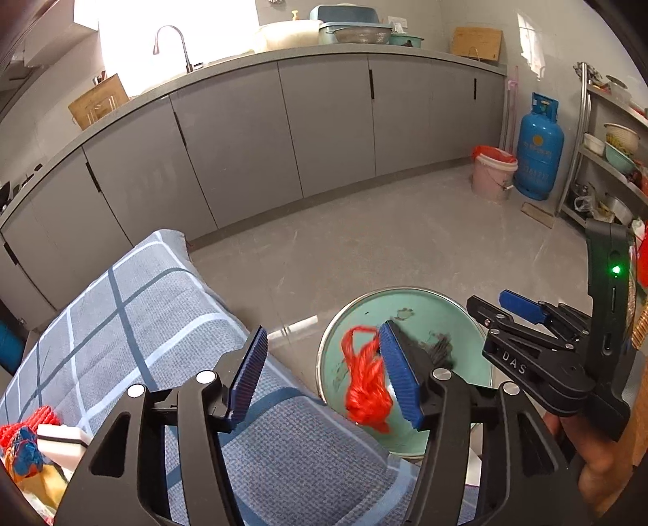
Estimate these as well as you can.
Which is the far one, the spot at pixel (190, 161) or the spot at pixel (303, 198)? The spot at pixel (303, 198) is the farther one.
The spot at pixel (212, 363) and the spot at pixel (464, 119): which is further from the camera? Looks like the spot at pixel (464, 119).
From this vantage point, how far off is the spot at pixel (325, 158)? Maybe 1.072 meters.
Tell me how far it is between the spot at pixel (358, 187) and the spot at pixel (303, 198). That's roughly 0.302 meters.
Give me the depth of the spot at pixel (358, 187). It's roughly 1.251 meters from the lens.
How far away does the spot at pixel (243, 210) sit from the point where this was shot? Its depth is about 1.079 meters.
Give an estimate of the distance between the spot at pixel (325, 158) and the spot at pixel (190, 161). roughly 0.594 meters
